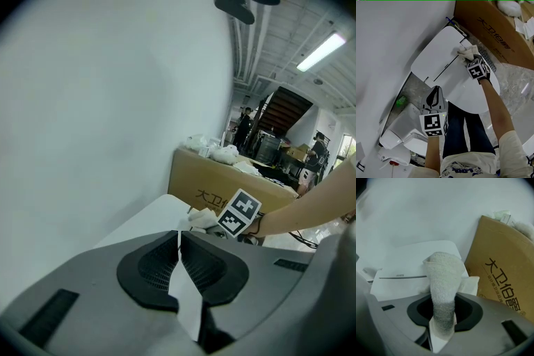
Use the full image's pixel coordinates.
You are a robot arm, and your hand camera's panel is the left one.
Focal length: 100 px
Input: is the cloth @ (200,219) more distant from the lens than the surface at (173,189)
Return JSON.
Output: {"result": false}
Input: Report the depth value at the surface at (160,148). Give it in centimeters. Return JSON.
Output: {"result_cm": 55.2}
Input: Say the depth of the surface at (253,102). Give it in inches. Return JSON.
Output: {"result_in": 125.2}
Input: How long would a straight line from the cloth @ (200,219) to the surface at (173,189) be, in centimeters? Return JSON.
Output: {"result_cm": 47.7}
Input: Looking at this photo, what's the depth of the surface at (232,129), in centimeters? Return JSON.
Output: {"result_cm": 371.6}
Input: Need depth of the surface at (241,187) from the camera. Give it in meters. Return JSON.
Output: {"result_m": 0.548}
